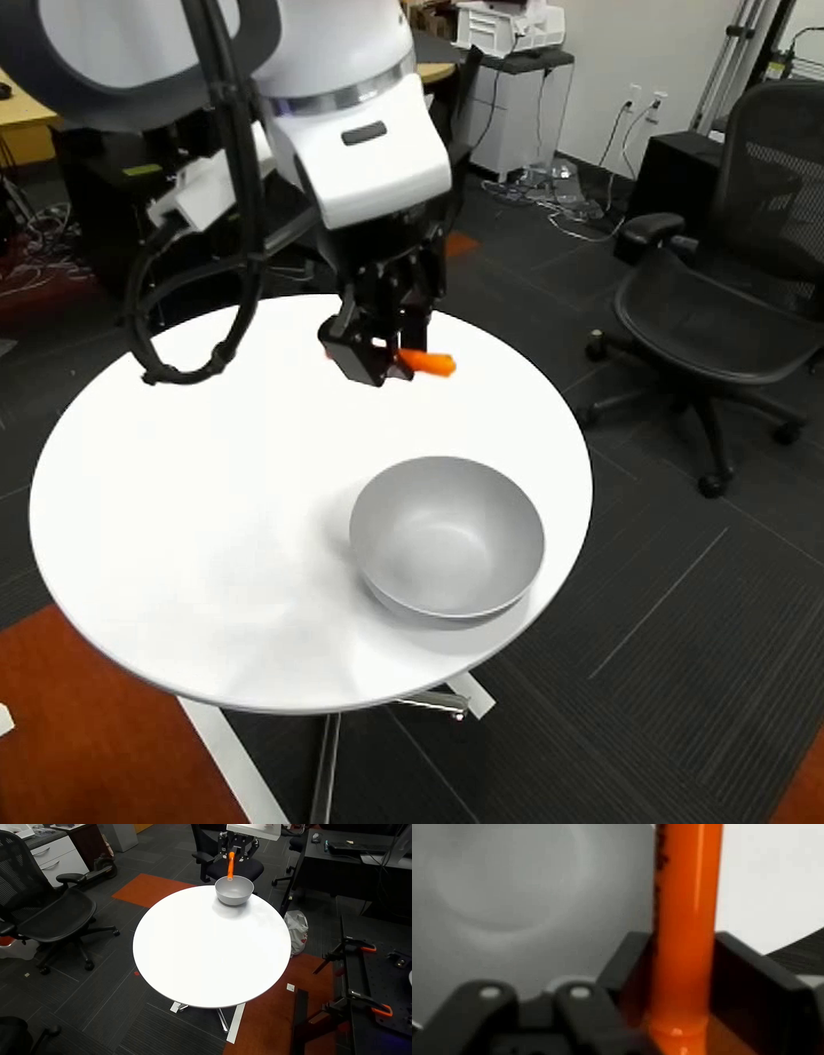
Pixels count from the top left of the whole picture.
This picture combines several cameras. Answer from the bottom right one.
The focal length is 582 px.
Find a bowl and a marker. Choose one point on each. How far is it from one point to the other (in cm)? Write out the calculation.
Bowl: at (501, 875), depth ≈ 36.6 cm
Marker: at (692, 827), depth ≈ 14.3 cm
Gap across the image ≈ 7.3 cm
Depth gap = 36.6 - 14.3 = 22.3 cm
Straight-line distance = √(gap across the image² + depth gap²) = √(7.3² + 22.3²) = 23.5 cm
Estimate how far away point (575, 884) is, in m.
0.379
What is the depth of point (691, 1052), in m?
0.099
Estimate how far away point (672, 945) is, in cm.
15.2
